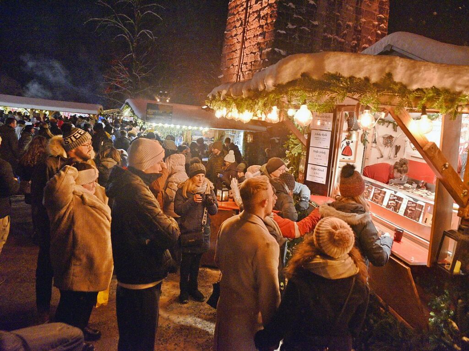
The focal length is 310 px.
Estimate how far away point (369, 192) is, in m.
6.613
